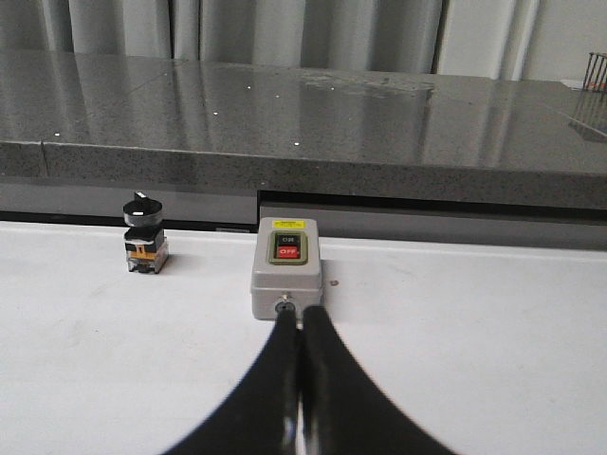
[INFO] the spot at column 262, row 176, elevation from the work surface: 7 cm
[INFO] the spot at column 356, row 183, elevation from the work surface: 7 cm
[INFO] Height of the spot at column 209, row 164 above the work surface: 8 cm
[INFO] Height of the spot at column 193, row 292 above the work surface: 0 cm
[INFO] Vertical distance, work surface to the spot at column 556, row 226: 3 cm
